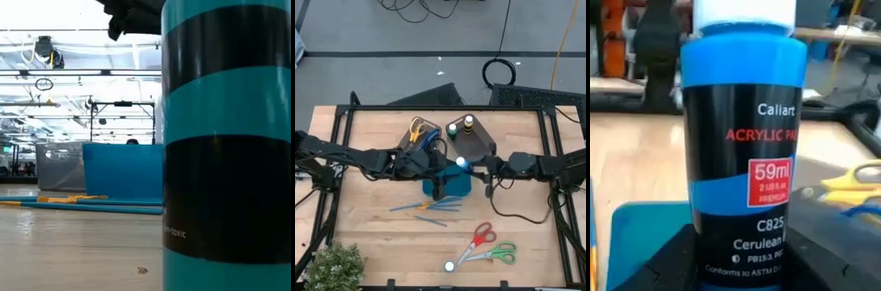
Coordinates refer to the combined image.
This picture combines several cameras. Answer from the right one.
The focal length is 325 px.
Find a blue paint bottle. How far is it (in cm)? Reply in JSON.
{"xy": [743, 151], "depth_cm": 7.5}
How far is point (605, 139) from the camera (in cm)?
51.3
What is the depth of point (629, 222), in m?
0.30
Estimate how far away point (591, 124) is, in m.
0.55
